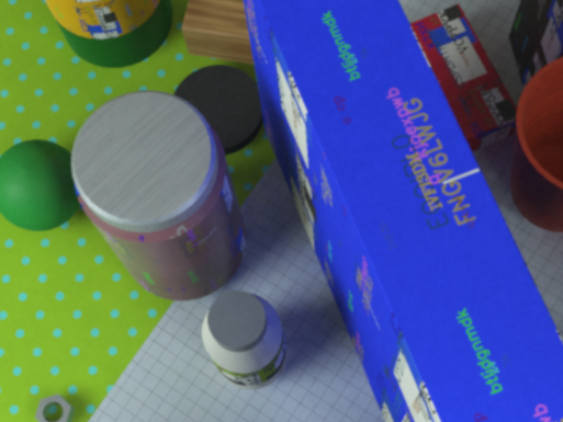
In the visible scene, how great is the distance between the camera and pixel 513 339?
387 millimetres

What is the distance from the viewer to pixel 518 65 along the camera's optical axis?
0.648m

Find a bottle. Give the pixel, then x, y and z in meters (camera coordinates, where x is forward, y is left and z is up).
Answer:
[245,339], at (0.506, 0.018, -0.066)

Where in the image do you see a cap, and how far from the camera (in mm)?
(225, 103), 644 mm

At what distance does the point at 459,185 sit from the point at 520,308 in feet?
0.184

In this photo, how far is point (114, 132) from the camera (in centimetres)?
49.3

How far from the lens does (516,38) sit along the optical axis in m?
0.642

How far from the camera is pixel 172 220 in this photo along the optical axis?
1.582 feet

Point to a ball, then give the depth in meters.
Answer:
[34,185], 0.586 meters

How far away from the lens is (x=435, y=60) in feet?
2.062

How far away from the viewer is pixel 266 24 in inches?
17.45

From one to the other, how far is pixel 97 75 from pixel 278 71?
0.240 meters

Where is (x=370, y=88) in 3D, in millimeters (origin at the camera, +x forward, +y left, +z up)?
(425, -38, 52)

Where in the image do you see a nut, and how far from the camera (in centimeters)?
(46, 407), 59.0 centimeters

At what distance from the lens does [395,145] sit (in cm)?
41.6

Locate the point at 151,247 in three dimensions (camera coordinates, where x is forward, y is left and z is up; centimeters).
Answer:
(50.2, 6.5, -1.8)
